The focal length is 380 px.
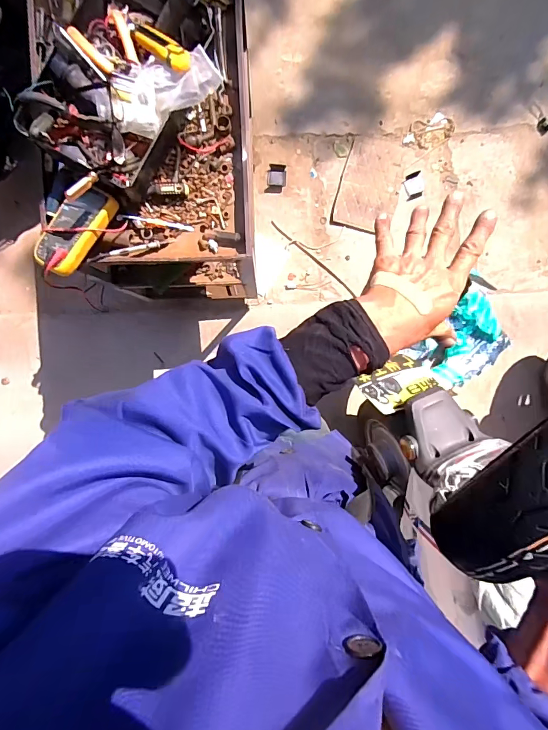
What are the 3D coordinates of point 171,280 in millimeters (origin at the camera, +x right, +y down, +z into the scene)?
(-267, -223, 1004)

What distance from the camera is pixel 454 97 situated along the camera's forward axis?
1353 mm

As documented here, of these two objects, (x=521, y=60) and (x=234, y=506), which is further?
(x=521, y=60)

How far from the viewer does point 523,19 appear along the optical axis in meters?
1.308

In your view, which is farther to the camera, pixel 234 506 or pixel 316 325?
pixel 316 325

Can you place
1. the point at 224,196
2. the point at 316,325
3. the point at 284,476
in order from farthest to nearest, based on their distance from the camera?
the point at 224,196 > the point at 284,476 > the point at 316,325

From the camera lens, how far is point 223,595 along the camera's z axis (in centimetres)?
20.4

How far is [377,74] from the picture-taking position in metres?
1.342

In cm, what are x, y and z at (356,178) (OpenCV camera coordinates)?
(29.7, -67.0, 137.7)

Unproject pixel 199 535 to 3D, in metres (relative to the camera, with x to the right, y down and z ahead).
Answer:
(-0.046, 0.104, 0.233)

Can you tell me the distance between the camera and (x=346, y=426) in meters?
1.415

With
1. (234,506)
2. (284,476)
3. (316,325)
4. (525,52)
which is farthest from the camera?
(525,52)

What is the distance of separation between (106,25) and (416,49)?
3.708 feet

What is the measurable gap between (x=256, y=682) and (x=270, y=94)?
161.7 centimetres

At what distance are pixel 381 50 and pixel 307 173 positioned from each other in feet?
1.522

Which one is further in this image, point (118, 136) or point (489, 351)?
point (489, 351)

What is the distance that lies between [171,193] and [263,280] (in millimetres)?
687

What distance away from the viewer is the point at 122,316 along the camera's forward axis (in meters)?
1.398

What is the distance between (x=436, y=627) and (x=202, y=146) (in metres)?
0.816

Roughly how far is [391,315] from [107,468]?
0.868ft

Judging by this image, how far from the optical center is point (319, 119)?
1.373 m

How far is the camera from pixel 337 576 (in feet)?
0.876

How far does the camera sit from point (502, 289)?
1382 mm
